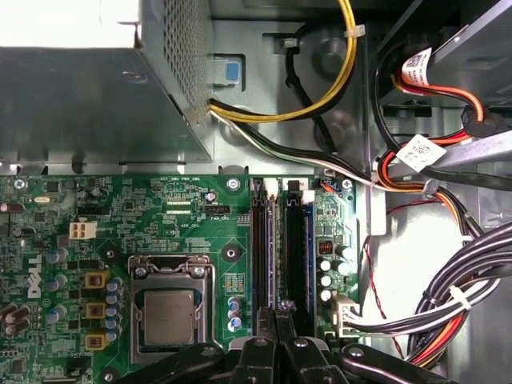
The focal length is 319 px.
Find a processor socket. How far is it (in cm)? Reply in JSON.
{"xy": [170, 316], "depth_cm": 19.1}
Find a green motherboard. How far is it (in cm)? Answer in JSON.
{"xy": [201, 225], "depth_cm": 20.1}
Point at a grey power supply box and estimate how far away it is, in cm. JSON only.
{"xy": [89, 105], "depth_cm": 9.3}
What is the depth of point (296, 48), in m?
0.217
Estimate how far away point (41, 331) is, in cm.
19.3
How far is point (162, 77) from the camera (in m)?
0.078
